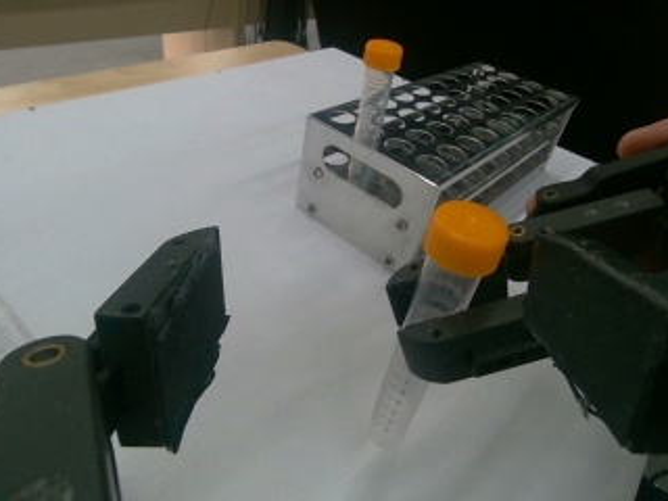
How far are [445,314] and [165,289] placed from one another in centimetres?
8.8

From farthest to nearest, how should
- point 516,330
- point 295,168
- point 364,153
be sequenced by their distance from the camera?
point 295,168 > point 364,153 > point 516,330

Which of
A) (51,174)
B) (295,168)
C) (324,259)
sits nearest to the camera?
(324,259)

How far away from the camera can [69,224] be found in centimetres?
28.9

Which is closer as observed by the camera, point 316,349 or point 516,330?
point 516,330

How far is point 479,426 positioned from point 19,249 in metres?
0.277

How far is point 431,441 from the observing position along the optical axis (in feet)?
0.712

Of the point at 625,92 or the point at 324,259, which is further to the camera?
the point at 625,92

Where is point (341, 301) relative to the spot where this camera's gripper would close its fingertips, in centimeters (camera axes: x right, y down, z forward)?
(-0.4, 2.9, 16.5)

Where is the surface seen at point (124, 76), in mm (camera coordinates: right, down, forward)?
(-240, -199, 513)

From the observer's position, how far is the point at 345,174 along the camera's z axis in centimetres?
29.6

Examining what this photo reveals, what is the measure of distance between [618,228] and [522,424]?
4.99 inches

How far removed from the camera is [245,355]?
0.236 m

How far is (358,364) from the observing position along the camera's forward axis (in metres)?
0.243

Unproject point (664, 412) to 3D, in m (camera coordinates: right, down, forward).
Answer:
(0.050, 0.024, 0.068)

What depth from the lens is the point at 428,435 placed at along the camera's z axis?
21.9 cm

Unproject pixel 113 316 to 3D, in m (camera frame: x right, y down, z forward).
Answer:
(-0.032, 0.010, 0.066)

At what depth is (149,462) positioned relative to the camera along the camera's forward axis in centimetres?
18.9

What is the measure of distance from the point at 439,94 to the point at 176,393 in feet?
1.097

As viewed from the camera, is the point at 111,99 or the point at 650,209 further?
the point at 111,99

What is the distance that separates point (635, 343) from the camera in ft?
0.225

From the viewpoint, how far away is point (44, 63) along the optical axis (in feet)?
6.569

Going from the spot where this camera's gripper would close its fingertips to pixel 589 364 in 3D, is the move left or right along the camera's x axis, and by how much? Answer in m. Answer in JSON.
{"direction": "right", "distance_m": 0.036}

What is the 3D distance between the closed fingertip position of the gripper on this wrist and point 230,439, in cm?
13.4

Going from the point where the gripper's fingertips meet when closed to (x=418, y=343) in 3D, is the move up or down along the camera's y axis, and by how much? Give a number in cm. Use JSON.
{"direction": "down", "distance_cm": 2.5}

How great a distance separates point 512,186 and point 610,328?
1.072ft

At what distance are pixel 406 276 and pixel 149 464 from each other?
0.135 m
